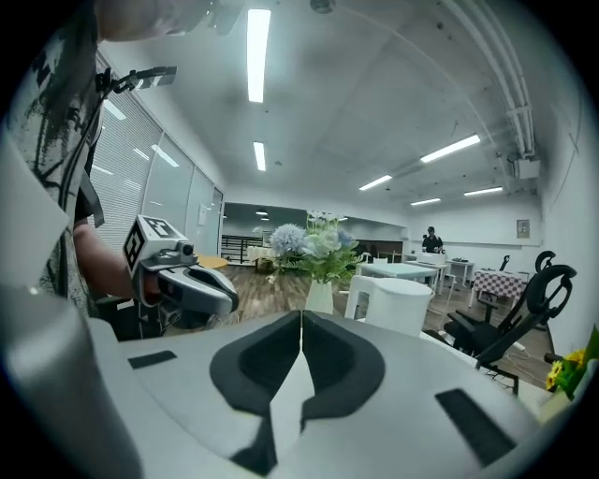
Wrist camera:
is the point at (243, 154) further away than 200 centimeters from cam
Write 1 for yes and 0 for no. 1
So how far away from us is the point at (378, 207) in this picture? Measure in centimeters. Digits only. 552.3
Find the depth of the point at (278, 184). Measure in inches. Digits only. 190.4
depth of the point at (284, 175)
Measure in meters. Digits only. 4.911
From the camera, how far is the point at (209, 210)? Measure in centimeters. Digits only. 334.7
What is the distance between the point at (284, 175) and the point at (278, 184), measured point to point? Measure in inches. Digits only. 17.6
